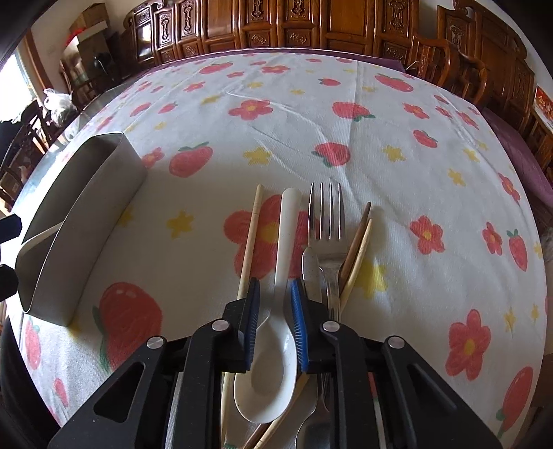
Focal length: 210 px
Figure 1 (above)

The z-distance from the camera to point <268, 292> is 5.1 inches.
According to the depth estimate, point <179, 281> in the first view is 5.4 inches from the camera.
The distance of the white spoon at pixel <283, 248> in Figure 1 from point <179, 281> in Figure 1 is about 3.0 inches.
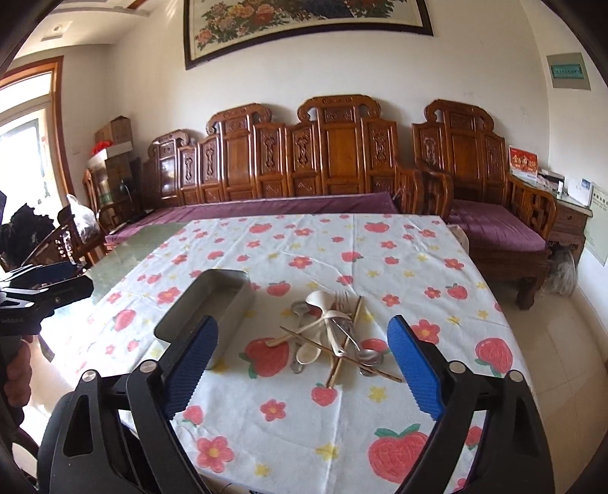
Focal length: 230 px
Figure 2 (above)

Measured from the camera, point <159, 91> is 53.5 inches away.
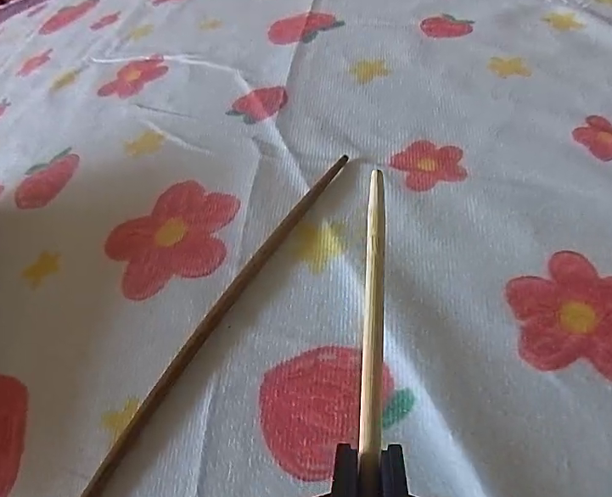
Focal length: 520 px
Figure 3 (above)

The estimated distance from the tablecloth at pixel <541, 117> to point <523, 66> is 2.0 inches.
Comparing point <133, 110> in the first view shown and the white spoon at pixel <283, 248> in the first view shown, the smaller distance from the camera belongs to the white spoon at pixel <283, 248> in the first view shown.
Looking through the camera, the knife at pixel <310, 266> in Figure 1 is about 5.0 inches away.
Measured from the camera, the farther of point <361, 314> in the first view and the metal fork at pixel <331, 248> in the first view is the metal fork at pixel <331, 248> in the first view.
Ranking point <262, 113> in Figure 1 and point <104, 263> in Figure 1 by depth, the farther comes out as point <262, 113> in Figure 1.
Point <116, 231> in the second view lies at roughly 54.0 inches from the camera.
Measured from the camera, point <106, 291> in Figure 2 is 21.3 inches away.
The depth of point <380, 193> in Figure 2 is 50.9 inches.
